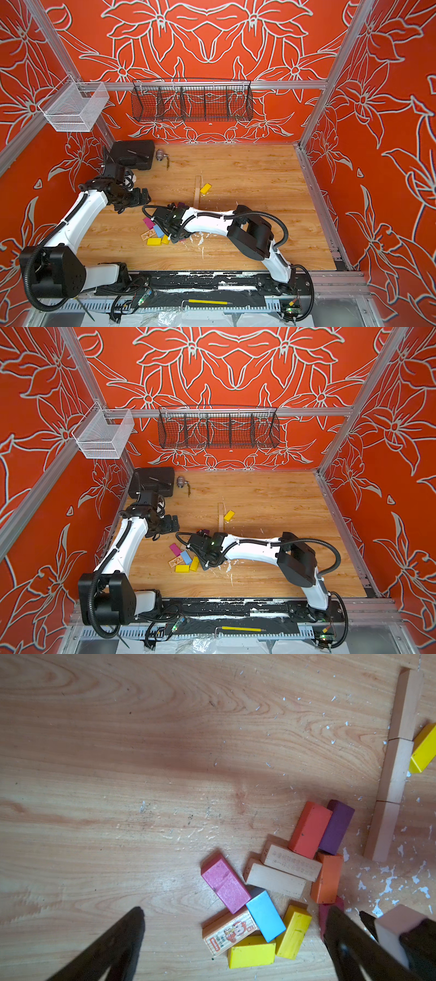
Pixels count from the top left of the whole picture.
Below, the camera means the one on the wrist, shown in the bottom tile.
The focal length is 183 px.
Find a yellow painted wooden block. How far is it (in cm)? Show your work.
Position in the image: (428, 747)
Endpoints: (414, 739), (435, 756)
Apparent span = √((435 − 414)² + (756 − 739)²) = 27 px
Physical span ≈ 3.5 cm
Depth = focal length × physical span / apparent span = 183 × 3.5 / 27 = 23.7 cm
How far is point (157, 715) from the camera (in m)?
0.183
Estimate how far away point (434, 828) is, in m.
0.283
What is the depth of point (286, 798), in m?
0.224
